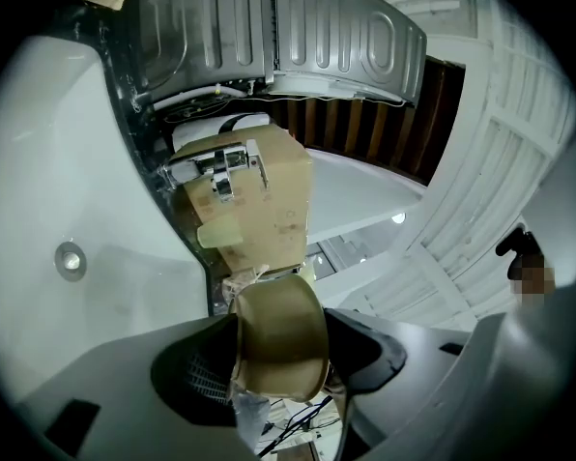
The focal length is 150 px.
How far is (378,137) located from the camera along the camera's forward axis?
1322mm

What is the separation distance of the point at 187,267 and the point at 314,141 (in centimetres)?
209.4

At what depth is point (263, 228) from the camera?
475 mm

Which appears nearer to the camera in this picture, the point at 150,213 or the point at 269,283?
the point at 269,283

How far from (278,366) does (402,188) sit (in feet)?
6.379

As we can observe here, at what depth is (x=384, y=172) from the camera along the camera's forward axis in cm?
158.7

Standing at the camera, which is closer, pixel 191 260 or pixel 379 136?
pixel 191 260

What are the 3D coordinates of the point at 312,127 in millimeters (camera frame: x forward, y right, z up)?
(1672, 322, 1342)

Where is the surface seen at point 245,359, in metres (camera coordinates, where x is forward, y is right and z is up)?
(0.083, -0.030, -0.094)

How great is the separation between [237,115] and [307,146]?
1112mm

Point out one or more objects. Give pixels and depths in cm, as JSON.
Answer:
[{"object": "bowl", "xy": [277, 342], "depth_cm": 8.6}]

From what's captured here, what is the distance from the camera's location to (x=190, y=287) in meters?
0.252

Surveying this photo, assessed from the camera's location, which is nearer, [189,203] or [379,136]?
[189,203]

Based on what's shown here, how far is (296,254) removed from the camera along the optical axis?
646 mm

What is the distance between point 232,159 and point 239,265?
18.03 inches

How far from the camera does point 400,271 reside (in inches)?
75.81

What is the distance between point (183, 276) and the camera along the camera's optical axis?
0.821 feet

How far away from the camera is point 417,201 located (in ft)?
4.065
